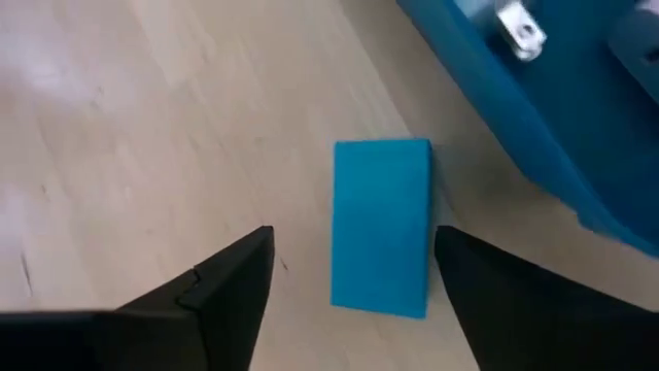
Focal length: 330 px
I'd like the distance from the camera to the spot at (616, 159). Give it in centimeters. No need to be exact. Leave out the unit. 11
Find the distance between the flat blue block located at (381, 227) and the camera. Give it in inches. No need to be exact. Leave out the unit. 4
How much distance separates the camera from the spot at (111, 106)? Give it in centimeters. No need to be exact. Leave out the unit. 18
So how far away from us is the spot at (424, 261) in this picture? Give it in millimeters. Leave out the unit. 109
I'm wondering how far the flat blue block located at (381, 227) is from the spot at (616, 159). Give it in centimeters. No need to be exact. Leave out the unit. 8
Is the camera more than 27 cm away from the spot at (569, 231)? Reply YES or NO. NO.
